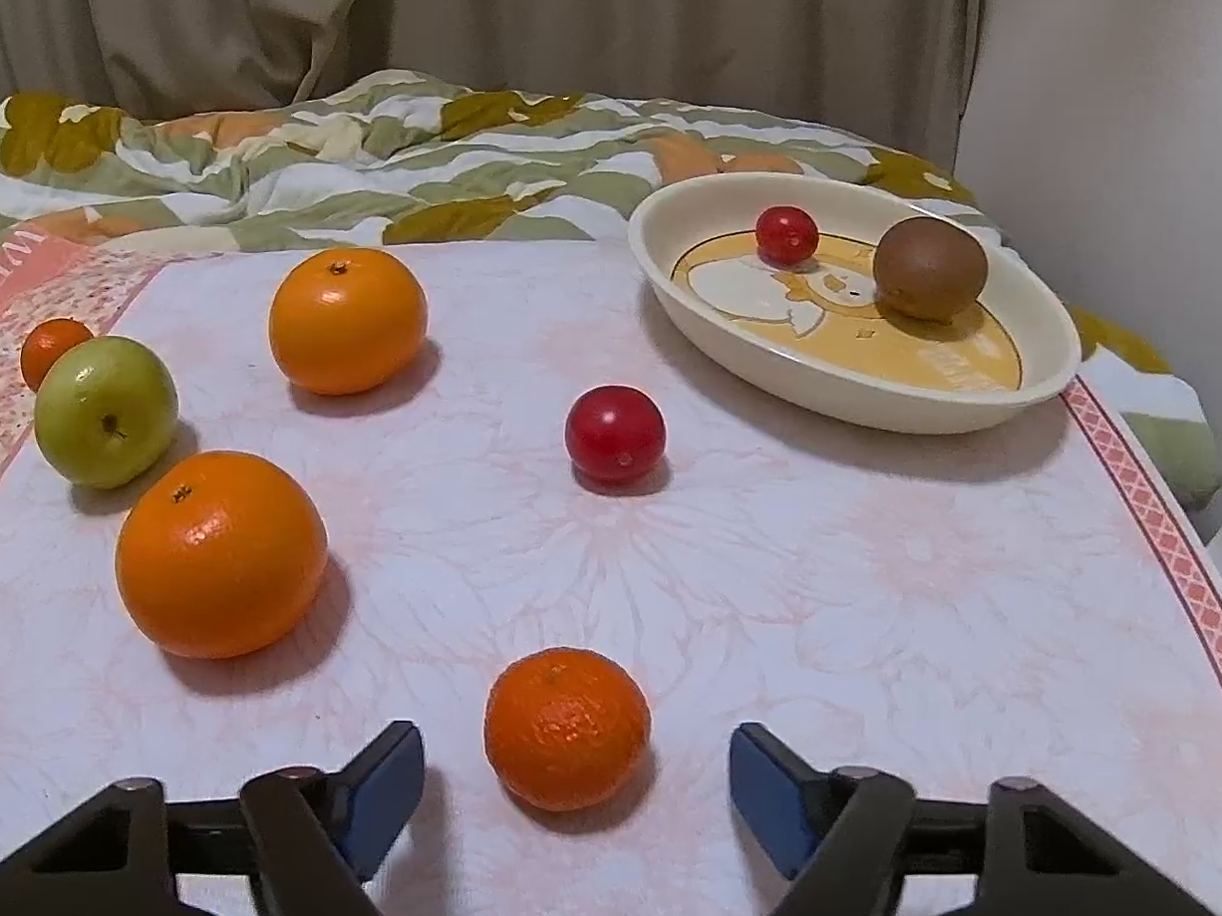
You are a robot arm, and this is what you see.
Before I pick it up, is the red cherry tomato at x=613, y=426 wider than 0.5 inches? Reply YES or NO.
YES
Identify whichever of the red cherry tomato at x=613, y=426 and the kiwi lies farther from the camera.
The kiwi
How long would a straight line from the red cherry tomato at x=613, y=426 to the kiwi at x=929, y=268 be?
6.9 inches
